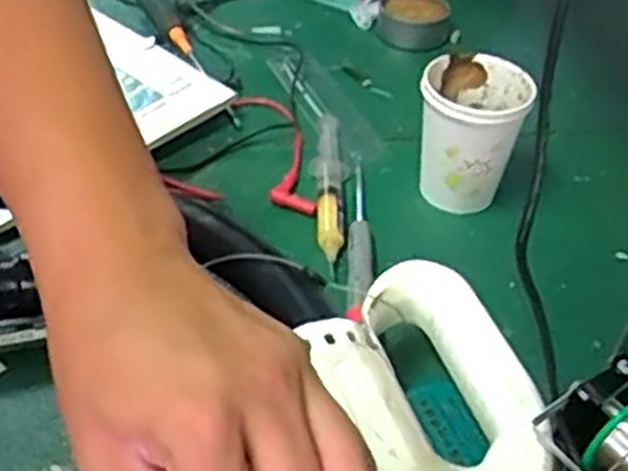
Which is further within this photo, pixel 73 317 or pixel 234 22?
pixel 234 22

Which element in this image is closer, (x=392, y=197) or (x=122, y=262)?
(x=122, y=262)

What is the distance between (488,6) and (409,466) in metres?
0.64

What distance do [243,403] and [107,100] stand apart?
5.66 inches

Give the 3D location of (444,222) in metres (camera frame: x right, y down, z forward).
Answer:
(0.090, -0.009, 0.614)

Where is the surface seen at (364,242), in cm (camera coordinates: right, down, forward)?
(3.3, 0.5, 57.6)

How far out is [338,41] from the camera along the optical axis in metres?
0.83

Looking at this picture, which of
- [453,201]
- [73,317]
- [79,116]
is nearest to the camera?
[73,317]

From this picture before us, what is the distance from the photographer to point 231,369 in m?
0.28

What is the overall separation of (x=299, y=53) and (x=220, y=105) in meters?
0.12

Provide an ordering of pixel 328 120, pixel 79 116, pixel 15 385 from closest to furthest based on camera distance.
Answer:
pixel 79 116
pixel 15 385
pixel 328 120

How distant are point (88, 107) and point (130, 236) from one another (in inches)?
2.25

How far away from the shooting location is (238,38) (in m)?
0.80

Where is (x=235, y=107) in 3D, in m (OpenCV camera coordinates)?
(-0.061, -0.099, 0.696)

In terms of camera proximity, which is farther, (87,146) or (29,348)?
(29,348)

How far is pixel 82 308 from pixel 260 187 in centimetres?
32.6

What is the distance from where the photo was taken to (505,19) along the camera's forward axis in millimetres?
866

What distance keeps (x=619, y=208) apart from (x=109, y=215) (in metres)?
0.44

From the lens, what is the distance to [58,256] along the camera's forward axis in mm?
321

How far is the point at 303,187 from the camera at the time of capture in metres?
0.62

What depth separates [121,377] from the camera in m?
0.29

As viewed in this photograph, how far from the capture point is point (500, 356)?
0.43 metres

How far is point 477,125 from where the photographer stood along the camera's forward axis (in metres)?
0.57
